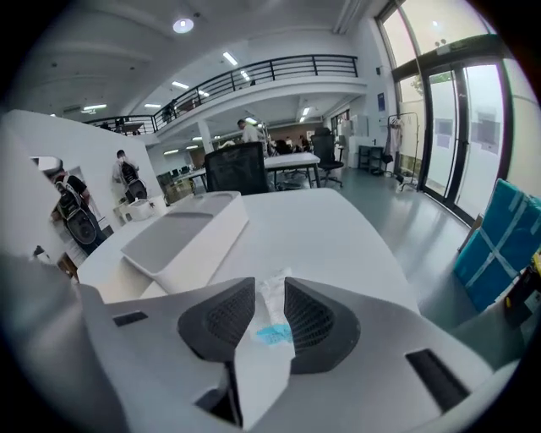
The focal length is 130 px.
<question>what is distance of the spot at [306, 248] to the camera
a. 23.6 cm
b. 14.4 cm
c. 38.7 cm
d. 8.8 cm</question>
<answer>a</answer>
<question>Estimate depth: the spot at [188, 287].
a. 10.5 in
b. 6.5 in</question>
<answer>b</answer>
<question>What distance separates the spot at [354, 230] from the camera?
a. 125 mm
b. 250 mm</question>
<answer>b</answer>
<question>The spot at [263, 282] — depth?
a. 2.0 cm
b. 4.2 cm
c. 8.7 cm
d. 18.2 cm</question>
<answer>d</answer>
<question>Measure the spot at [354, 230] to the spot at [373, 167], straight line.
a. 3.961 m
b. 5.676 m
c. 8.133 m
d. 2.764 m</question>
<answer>a</answer>
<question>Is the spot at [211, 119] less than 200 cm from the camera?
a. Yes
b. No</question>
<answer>b</answer>
